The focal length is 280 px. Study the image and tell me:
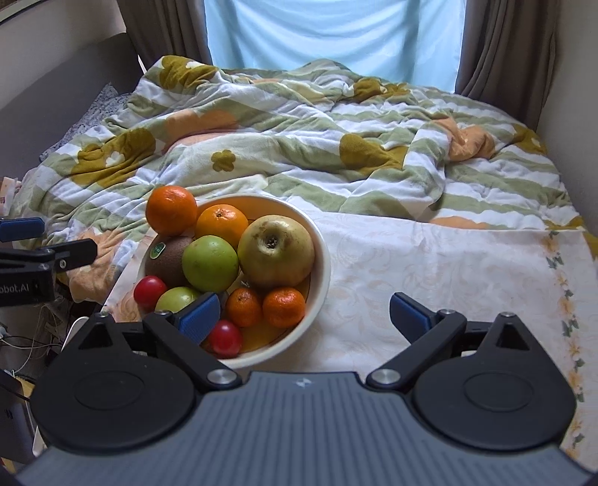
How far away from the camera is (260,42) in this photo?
1201 mm

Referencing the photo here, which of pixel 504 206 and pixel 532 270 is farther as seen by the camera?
pixel 504 206

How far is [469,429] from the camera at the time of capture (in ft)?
0.11

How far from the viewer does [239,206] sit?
31.5 cm

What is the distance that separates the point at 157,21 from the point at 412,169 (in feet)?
4.47

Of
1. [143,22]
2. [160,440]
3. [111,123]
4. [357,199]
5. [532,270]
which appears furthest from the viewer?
[143,22]

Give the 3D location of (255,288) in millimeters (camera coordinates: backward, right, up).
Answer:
(-245, -42, -53)

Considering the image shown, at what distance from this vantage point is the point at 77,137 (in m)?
0.72

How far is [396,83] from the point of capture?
99.4cm

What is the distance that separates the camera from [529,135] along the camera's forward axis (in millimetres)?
757

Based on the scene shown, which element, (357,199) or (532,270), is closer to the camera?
(532,270)

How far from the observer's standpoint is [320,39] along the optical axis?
1137 millimetres

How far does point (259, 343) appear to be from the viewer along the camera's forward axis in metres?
0.23

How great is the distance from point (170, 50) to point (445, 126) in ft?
4.25

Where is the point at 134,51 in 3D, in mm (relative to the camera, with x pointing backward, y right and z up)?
(-1086, -919, 979)

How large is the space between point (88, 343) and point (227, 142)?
0.69 m

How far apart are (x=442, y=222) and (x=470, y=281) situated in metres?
0.27

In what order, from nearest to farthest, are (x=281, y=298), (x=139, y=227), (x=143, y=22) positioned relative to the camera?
(x=281, y=298)
(x=139, y=227)
(x=143, y=22)

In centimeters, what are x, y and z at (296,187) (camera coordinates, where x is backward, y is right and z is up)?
(-63.1, -1.4, 9.5)

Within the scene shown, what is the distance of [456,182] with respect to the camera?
641 millimetres

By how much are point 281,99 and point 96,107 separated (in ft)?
2.85

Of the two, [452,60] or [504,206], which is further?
[452,60]

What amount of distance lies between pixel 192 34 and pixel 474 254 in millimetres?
1454
